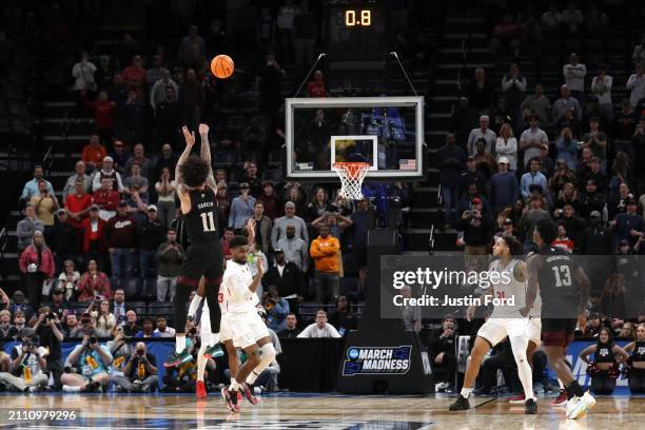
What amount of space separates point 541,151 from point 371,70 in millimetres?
5808

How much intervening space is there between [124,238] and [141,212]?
739 millimetres

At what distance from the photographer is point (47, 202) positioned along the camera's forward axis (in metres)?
26.1

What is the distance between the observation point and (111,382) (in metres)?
22.2

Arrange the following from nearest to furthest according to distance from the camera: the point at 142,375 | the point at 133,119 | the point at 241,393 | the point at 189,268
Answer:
the point at 189,268 → the point at 241,393 → the point at 142,375 → the point at 133,119

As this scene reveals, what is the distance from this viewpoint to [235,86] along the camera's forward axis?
29703mm

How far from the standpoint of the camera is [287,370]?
21.5 meters

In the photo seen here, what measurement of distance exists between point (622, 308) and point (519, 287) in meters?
7.14

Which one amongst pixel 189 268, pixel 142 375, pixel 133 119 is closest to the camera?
pixel 189 268

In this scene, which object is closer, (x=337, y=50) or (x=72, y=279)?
(x=337, y=50)

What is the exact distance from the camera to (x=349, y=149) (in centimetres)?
2023

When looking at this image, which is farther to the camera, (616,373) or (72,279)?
(72,279)

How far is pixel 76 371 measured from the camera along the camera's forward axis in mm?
22344

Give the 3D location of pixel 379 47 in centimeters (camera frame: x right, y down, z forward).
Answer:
(93, -272, 2022)

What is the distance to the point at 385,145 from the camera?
20.0 meters

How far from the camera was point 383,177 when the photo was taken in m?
19.8

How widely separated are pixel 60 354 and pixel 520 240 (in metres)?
8.63

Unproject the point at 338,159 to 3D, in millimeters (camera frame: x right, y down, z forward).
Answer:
(265, -898, 20172)

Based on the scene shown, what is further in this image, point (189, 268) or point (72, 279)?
point (72, 279)

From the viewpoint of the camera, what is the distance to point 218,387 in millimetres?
21234

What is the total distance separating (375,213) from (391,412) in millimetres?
8766

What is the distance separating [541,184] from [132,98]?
32.2 ft

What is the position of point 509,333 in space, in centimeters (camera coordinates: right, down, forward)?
(231, 146, 1533)
